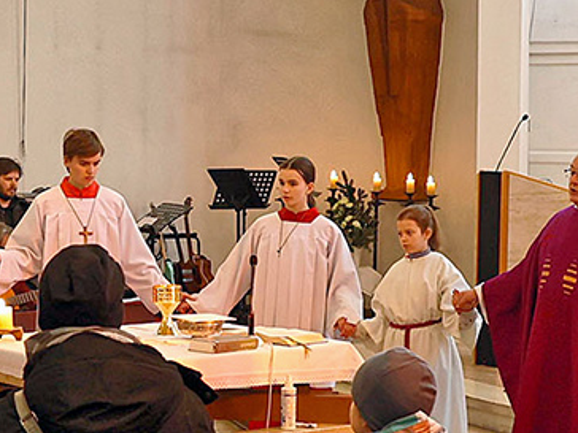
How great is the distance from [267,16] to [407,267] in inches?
226

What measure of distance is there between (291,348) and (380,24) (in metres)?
7.11

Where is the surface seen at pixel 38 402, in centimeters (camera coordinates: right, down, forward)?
(-41, 31, 282)

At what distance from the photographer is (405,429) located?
149 inches

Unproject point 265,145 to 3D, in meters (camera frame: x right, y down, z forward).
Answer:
(-0.19, -0.54, 13.19)

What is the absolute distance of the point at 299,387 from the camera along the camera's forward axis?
552cm

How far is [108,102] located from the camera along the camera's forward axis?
12729 mm

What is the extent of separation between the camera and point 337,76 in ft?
42.5

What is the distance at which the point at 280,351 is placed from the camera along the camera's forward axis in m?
5.26

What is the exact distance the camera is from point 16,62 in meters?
12.3

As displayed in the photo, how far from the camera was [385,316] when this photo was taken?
7698 millimetres

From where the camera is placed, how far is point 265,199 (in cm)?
1169

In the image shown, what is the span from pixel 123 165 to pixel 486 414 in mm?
4761

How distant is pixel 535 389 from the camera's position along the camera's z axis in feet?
23.0

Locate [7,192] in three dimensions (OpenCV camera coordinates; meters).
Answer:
(-1.69, -0.14, 10.18)

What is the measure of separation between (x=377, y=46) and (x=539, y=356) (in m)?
5.49
